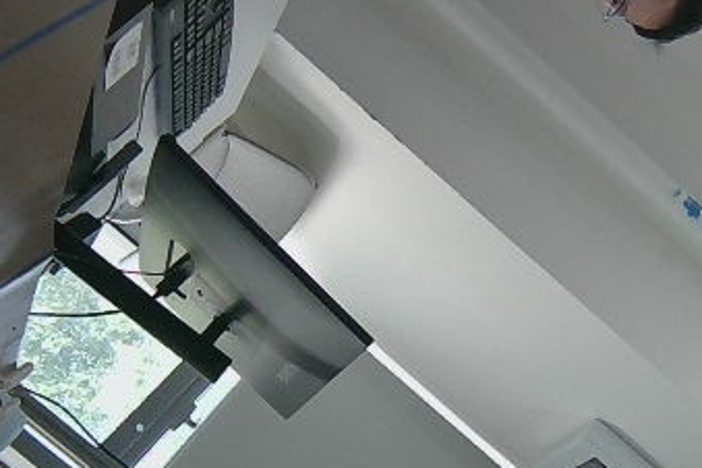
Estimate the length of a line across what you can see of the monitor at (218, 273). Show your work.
True span ≈ 31.3 cm
Edge pixels: (145, 200), (327, 382)
Span in pixels = sqrt((327 - 145)^2 + (382 - 200)^2) = 257 px
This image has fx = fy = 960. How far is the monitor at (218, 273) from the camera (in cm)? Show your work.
Depth = focal length * true span / span in pixels = 960 * 31.3 / 257 = 116.9 cm
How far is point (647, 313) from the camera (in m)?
2.50
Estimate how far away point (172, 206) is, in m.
1.12
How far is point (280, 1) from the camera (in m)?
1.53
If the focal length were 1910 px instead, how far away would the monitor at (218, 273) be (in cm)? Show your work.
Depth = focal length * true span / span in pixels = 1910 * 31.3 / 257 = 232.6 cm
